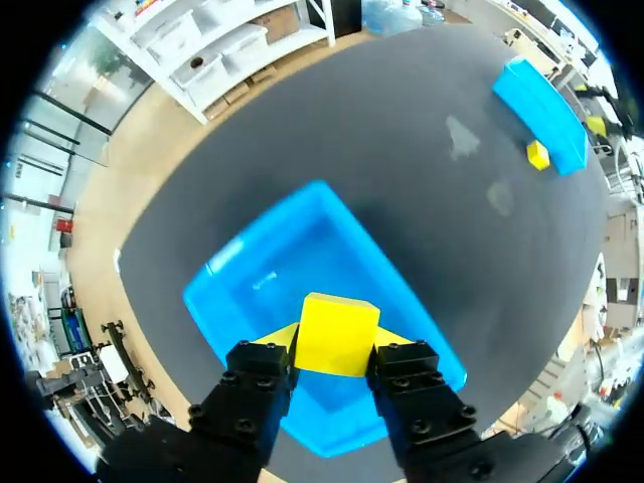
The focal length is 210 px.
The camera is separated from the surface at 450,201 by 9 inches.
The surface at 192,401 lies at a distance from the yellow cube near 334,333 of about 14 inches.
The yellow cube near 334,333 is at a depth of 4 inches.
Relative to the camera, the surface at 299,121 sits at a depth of 9 inches.
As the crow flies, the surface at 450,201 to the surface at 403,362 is 8 inches.
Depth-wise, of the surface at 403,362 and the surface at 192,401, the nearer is the surface at 403,362.
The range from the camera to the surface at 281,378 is 3 inches.
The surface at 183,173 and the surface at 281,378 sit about 12 inches from each other.
